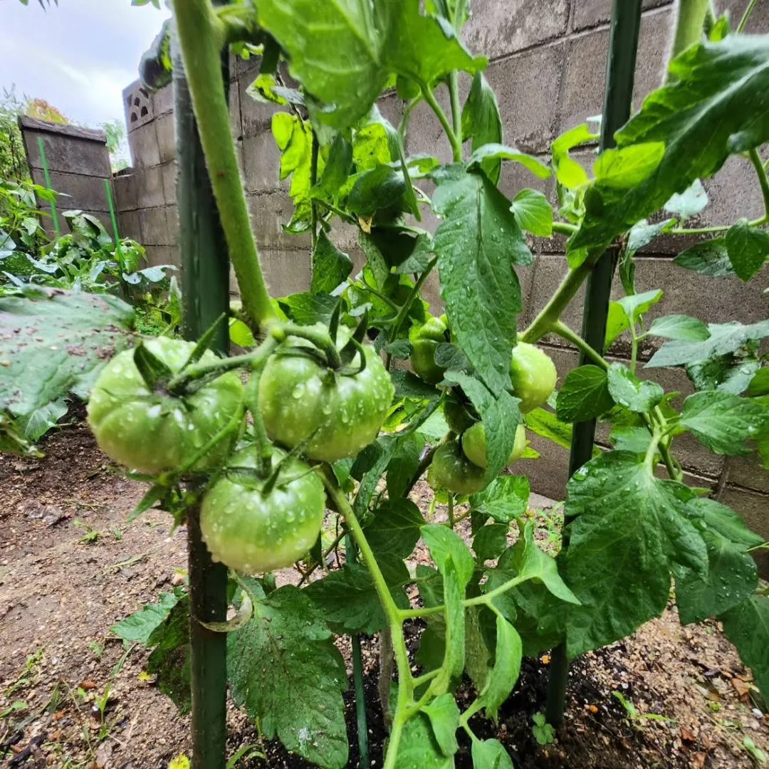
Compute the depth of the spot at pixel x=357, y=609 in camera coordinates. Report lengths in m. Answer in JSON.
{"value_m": 0.535}
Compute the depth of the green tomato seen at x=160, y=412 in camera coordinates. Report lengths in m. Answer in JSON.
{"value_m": 0.318}
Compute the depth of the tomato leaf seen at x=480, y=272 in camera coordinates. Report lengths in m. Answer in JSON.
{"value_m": 0.378}
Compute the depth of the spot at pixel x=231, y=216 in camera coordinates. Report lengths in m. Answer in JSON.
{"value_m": 0.359}
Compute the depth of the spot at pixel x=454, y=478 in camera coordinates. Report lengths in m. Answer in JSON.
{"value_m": 0.536}
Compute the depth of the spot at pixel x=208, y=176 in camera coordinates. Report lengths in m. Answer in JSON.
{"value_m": 0.361}
